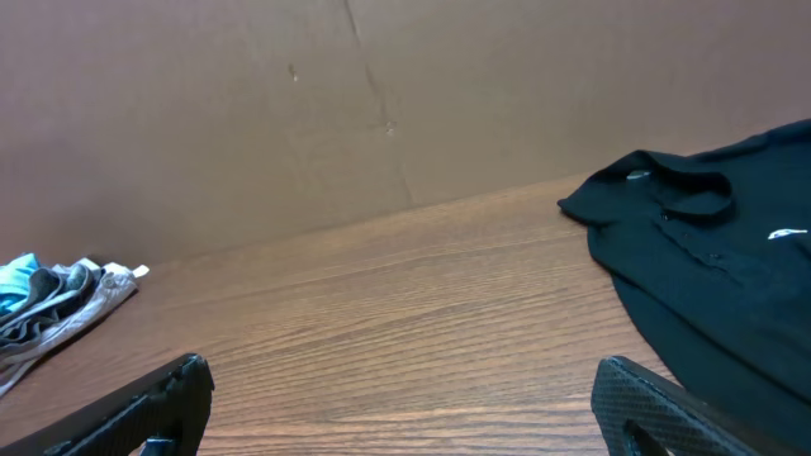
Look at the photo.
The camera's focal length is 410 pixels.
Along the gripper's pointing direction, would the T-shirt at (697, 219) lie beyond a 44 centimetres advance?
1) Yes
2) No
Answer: 2)
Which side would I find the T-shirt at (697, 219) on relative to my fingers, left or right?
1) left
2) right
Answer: 2)
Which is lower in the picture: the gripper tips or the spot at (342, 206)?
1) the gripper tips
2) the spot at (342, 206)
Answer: 1)
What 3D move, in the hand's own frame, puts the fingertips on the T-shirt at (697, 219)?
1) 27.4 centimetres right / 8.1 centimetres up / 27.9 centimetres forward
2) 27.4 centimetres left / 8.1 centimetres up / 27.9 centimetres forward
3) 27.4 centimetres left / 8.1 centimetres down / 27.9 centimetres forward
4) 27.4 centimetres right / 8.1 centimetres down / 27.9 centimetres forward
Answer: 4)
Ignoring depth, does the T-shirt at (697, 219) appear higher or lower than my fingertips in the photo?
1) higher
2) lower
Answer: 1)
